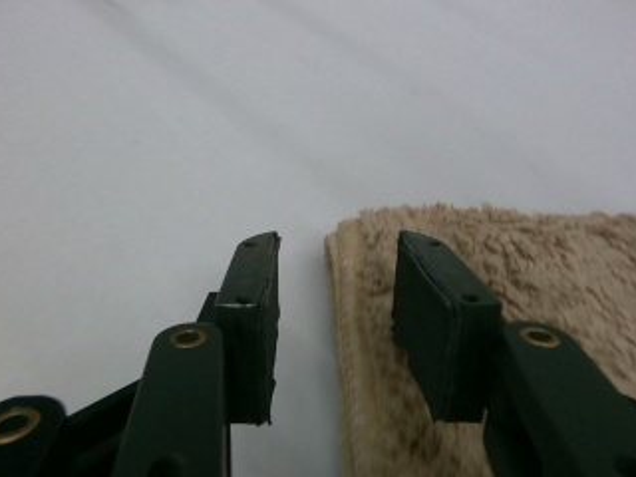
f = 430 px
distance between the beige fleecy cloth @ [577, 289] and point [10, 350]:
16 centimeters.
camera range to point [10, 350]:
12 centimeters.
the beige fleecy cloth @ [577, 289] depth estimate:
12 centimeters.
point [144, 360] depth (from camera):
12 centimeters.
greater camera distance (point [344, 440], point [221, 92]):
Point [221, 92].
